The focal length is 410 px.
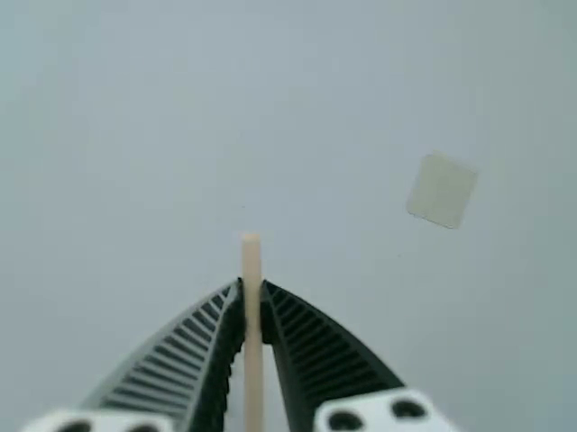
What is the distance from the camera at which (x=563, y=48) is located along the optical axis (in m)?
0.374

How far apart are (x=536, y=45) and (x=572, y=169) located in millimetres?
122

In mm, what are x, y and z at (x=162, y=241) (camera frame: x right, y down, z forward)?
(-101, 19, 326)

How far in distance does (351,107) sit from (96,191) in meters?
0.213

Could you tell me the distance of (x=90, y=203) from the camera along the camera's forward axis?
1.023 ft

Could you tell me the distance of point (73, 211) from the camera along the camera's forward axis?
0.311 metres

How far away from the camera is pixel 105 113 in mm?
303

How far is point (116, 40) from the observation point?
0.978ft

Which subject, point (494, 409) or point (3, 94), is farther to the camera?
point (494, 409)

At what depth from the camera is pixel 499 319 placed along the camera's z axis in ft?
1.305

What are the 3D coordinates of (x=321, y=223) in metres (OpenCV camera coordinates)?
(0.028, 0.005, 0.348)

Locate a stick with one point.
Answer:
[251,257]

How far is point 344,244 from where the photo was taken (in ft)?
1.164

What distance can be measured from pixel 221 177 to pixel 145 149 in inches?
2.39

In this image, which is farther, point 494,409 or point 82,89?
point 494,409

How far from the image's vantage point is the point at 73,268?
318 millimetres

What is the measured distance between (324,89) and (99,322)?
0.262 meters

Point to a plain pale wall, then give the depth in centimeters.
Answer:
(180, 108), 31.3 centimeters
